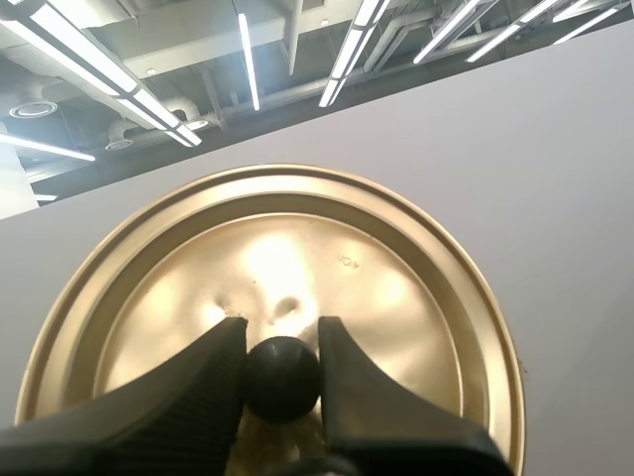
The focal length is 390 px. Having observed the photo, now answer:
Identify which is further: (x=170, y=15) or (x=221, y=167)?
(x=170, y=15)

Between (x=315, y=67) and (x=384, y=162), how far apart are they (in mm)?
4399

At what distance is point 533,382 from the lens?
1.734 feet

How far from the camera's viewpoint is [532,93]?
49.7 centimetres

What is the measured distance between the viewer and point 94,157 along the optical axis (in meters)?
4.021

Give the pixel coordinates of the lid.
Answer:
(386, 288)

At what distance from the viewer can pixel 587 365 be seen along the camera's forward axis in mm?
536

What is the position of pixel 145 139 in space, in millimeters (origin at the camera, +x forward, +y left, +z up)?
(4111, 1920, 1048)

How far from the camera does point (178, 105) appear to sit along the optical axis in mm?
4126

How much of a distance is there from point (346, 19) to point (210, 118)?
5.765 feet

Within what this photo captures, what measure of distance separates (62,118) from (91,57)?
1818 millimetres

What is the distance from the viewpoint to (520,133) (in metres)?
0.497

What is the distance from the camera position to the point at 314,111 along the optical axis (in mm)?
4567

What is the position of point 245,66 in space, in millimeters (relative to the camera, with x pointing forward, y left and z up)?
(4141, 852, 1836)

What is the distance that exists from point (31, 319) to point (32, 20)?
77.92 inches

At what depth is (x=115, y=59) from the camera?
2544mm

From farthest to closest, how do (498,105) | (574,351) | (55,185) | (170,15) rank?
(55,185), (170,15), (574,351), (498,105)

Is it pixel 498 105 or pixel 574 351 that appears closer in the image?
pixel 498 105
